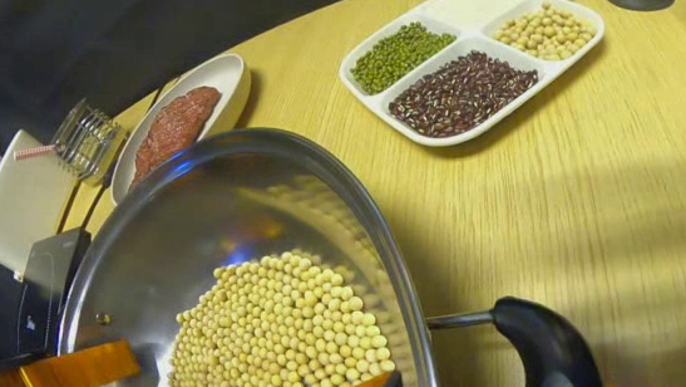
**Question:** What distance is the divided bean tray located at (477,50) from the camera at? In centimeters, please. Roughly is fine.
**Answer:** 24 centimeters

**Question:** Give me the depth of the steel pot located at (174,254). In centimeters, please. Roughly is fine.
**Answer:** 25 centimeters

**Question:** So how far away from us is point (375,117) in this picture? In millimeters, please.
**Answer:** 268 millimeters

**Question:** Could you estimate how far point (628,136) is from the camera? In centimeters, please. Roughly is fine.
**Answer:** 16 centimeters

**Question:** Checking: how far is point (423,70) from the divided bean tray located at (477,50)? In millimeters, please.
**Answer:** 40 millimeters

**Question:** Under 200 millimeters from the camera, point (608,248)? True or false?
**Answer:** True

